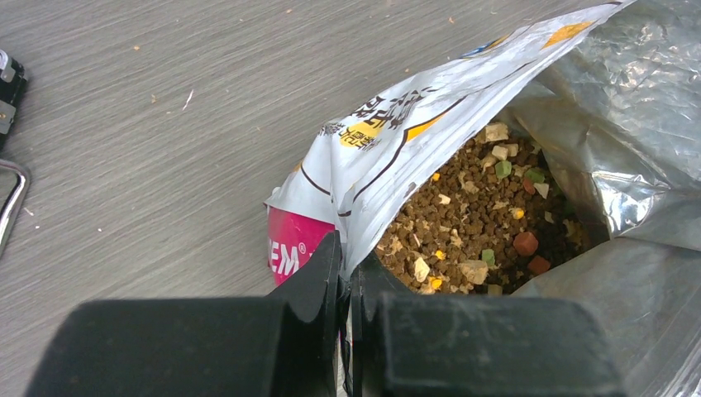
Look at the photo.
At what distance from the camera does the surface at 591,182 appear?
9.2 inches
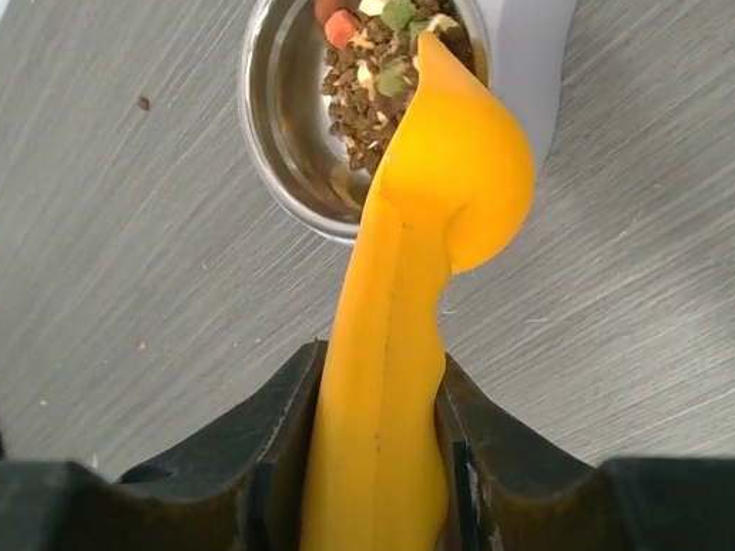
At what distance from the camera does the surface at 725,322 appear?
10.3 inches
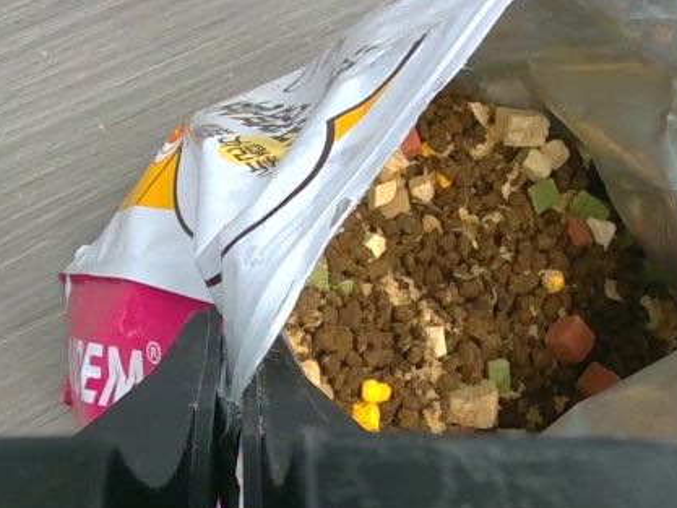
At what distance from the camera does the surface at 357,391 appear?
11.9 inches
